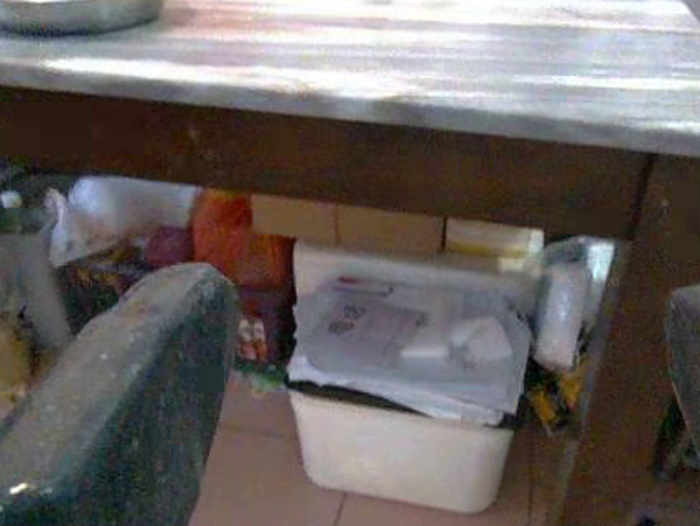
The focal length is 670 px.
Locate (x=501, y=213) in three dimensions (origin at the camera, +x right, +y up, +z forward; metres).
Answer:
(0.108, 0.035, 0.467)

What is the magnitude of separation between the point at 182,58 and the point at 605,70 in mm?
293

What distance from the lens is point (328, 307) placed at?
0.98 m

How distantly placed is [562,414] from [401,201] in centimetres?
66.1

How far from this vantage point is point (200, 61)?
0.46 metres

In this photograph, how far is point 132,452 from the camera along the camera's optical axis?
0.07 meters

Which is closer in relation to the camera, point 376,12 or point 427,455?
point 376,12

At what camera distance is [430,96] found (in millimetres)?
408

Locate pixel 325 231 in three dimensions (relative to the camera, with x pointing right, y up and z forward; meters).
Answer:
(-0.035, 0.049, 1.049)

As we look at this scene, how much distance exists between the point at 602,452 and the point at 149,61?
470 mm

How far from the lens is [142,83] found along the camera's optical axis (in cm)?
44.4

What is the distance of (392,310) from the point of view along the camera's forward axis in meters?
0.96

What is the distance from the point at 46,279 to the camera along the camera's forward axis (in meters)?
1.21

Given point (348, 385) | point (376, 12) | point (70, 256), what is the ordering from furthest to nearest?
point (70, 256) → point (348, 385) → point (376, 12)

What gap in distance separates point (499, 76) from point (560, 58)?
0.07 m

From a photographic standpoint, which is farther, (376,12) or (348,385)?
(348,385)

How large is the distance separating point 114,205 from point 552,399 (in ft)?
2.65

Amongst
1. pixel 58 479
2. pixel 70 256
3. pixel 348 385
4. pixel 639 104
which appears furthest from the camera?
pixel 70 256

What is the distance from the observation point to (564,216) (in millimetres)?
458

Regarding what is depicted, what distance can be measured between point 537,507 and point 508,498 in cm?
4.5

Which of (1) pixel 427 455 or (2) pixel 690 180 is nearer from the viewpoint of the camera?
(2) pixel 690 180

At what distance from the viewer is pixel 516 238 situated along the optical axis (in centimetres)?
100.8

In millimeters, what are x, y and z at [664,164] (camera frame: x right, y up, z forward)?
(200, 63, 410)
